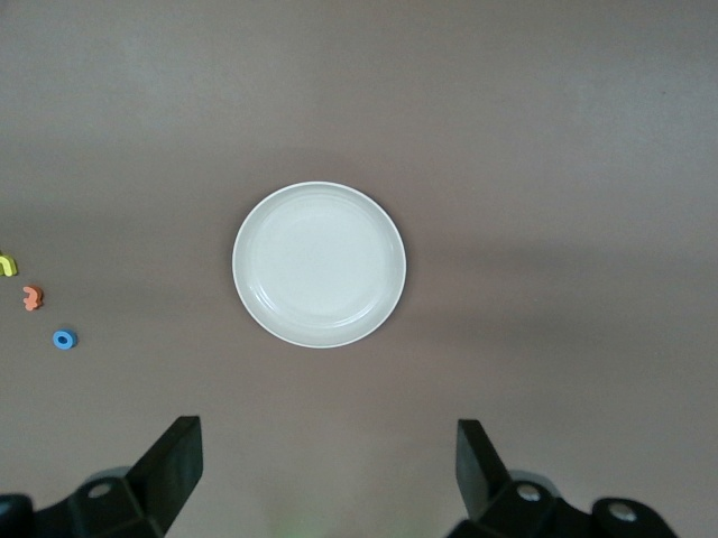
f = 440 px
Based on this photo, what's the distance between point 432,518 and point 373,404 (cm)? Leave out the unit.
21.0
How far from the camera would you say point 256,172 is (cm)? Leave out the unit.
49.3
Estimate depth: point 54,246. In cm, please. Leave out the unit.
51.7
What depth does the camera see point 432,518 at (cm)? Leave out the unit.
62.8
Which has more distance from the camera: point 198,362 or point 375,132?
point 198,362
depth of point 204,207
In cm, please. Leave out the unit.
50.5
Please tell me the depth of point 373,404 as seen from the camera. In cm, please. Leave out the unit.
57.6
